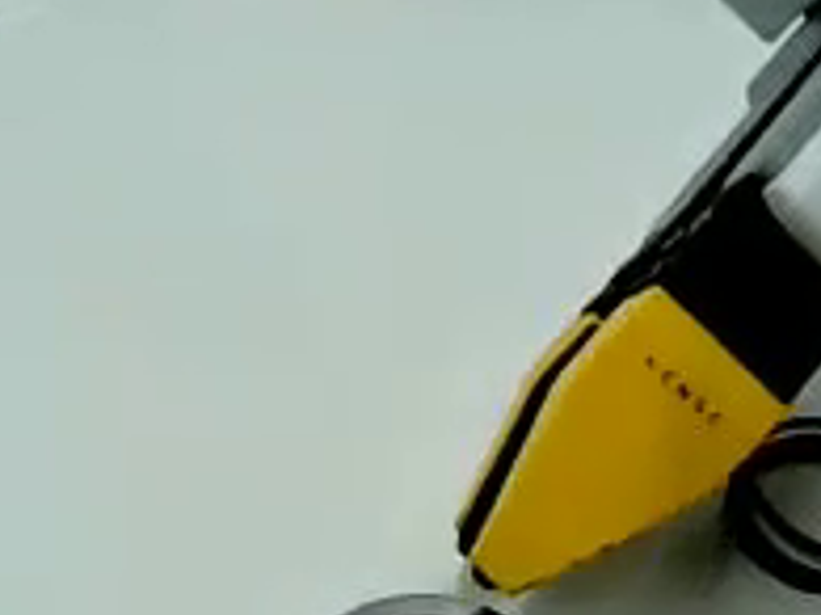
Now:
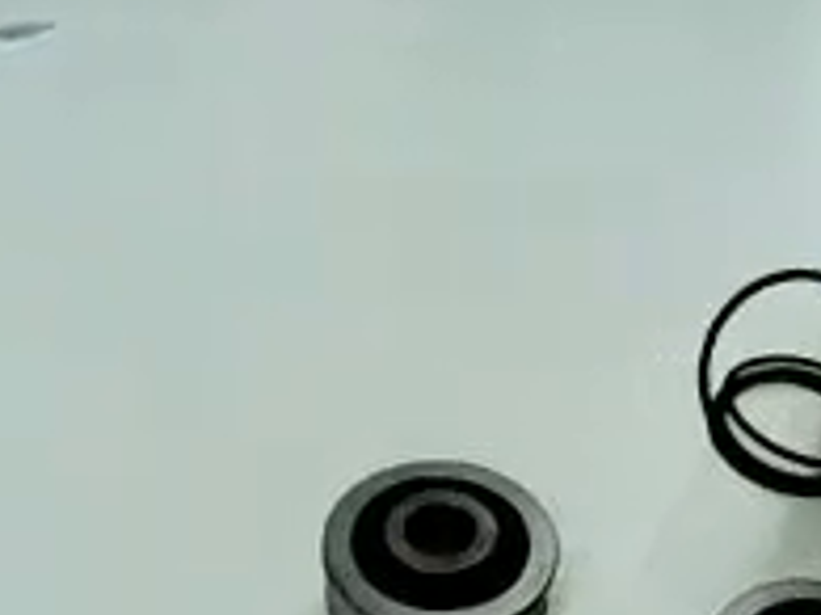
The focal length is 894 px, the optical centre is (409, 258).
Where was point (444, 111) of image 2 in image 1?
[418, 114]
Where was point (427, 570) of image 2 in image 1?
out of view
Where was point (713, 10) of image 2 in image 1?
out of view
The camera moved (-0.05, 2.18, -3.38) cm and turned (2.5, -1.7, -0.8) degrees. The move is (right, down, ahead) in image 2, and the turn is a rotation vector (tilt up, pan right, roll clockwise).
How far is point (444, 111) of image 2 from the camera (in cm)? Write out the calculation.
Same point in image 1: (418, 114)
Lens distortion: small
Without the rotation = (418, 114) rotated by (-2.5, 1.7, 0.8) degrees = (446, 154)
Shift in y = 154 - 111 = 43 px
Pixels from centre = 154 - 258 = -104 px
Depth = (focal length * move down - pixels from centre * move ahead) / shift = (894 * 2.18 - (-104) * (-3.38)) / 43 = (1948.92 - 351.52) / 43 = 1597.4 / 43 = 37.1 cm
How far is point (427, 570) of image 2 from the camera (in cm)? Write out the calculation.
Same point in image 1: out of view, so can't triangulate
Estimated depth: about 14.3 cm
